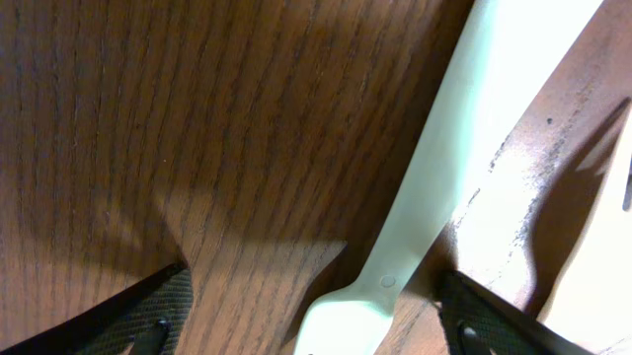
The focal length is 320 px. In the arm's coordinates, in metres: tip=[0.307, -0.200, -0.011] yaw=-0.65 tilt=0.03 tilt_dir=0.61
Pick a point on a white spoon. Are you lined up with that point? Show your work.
White spoon: at (518, 35)
Spot straight below the gripper: (312, 292)
Gap right in the image ≈ 0.041 m
Gap up in the image ≈ 0.070 m
Image right, in the arm's axes = (cos(yaw), sin(yaw)) = (cos(-0.65), sin(-0.65)) = (0.796, -0.605)
Image up, in the arm's axes = (-sin(yaw), cos(yaw)) = (0.605, 0.796)
Move = gap right × image right + gap up × image up = 0.041 × (0.796, -0.605) + 0.070 × (0.605, 0.796) = (0.075, 0.031) m
New position = tip + move = (0.307, -0.200) + (0.075, 0.031) = (0.382, -0.169) m
Distance to move = √(0.075² + 0.031²) = 0.081 m
Lined up (within 0.02 m)? 0.081 ≥ 0.02, so no
